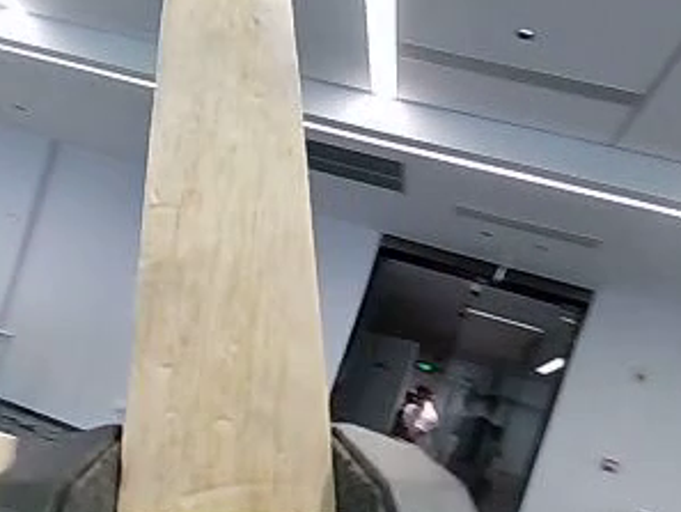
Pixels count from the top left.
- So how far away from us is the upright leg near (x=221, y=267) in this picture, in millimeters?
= 102
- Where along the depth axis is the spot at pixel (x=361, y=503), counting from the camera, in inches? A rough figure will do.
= 3
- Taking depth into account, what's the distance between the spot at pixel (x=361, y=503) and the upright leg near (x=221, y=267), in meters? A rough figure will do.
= 0.04
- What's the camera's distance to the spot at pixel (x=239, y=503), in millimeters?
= 80
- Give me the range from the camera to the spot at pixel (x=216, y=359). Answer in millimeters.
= 93
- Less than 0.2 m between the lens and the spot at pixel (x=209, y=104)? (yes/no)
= yes
